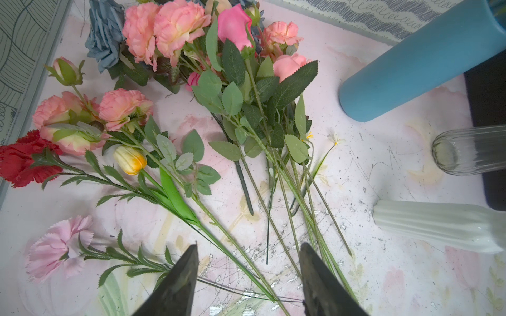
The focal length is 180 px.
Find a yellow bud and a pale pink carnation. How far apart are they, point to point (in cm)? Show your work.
Yellow bud: at (130, 159), depth ~ 25.0 cm
Pale pink carnation: at (55, 250), depth ~ 20.5 cm
Offset in the image plane ~ 11.4 cm
Depth offset = 25.0 - 20.5 = 4.5 cm
Distance = sqrt(offset in the image plane**2 + depth offset**2) = sqrt(11.4**2 + 4.5**2) = 12.3 cm
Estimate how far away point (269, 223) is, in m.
0.31
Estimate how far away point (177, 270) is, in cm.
7.5
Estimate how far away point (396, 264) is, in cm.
35.8
